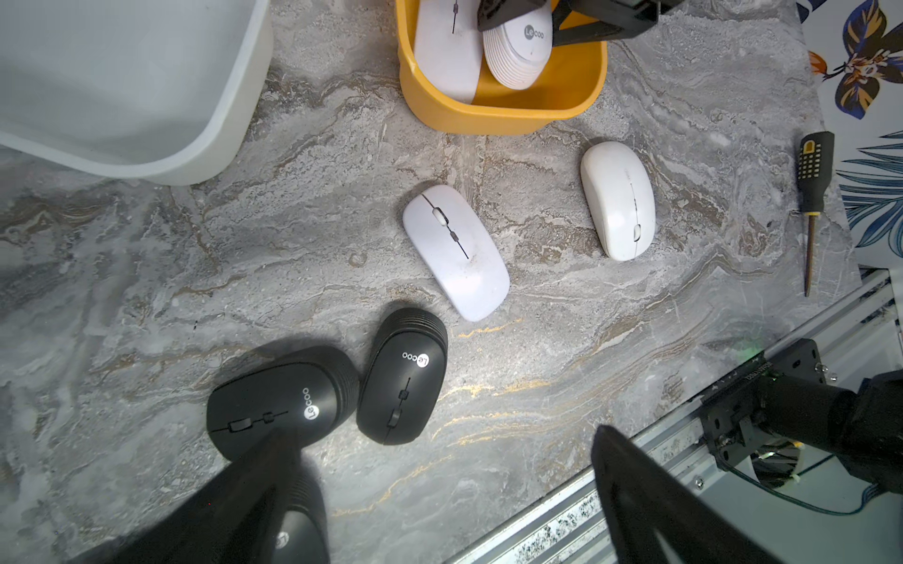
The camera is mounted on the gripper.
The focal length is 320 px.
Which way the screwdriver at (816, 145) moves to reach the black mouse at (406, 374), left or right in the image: left.
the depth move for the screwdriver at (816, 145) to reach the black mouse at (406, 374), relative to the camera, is closer
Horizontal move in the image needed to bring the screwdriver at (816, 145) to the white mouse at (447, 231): left.
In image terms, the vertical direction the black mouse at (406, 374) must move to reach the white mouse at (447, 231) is up.
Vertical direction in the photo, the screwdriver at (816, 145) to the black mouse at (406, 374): down.
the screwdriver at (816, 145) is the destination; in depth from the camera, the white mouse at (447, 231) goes farther
